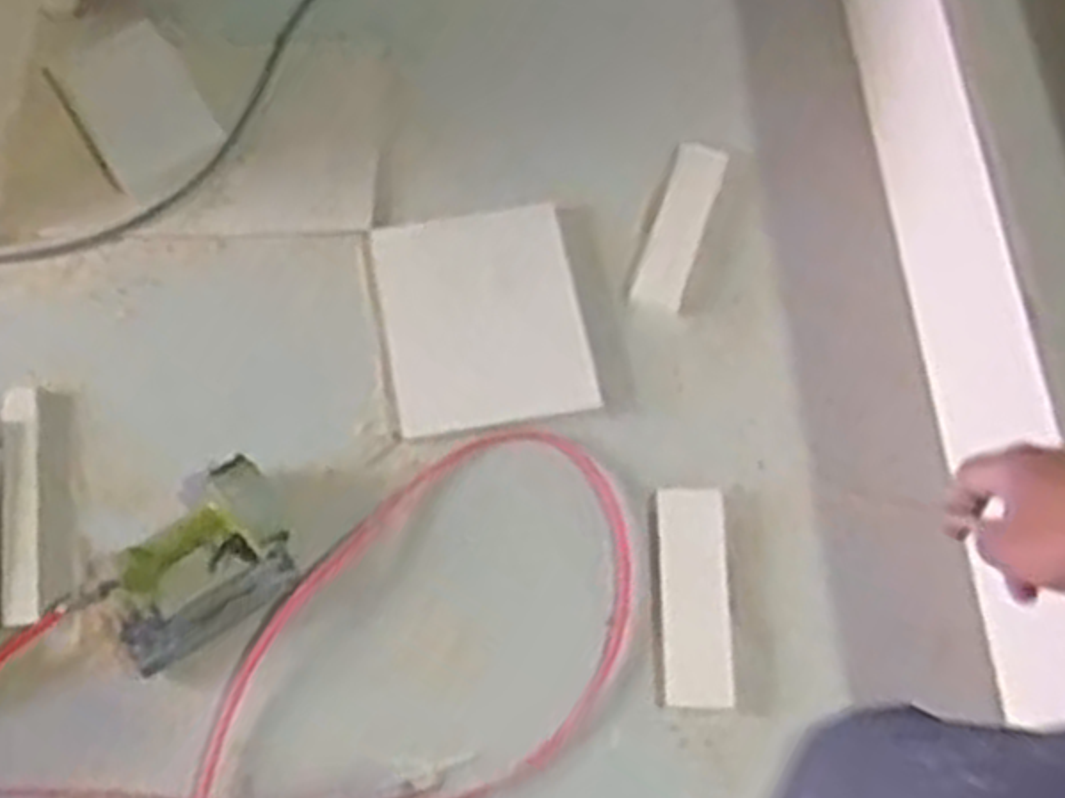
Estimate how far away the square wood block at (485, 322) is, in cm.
171.9
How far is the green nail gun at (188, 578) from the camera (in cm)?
156.6
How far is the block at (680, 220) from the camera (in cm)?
176.5
